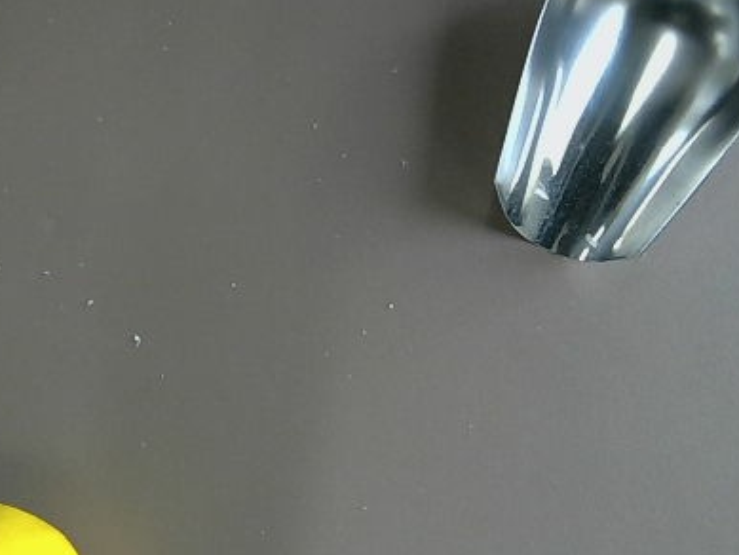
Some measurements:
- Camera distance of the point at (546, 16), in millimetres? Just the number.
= 349
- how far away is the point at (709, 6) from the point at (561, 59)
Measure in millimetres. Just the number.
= 62
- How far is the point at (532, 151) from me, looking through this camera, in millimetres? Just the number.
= 364
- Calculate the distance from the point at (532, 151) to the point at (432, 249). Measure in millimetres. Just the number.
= 61
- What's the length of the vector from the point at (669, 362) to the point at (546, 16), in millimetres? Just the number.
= 155
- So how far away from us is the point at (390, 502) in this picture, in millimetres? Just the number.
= 383
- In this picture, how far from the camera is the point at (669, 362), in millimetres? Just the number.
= 378
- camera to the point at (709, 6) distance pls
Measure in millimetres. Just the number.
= 350
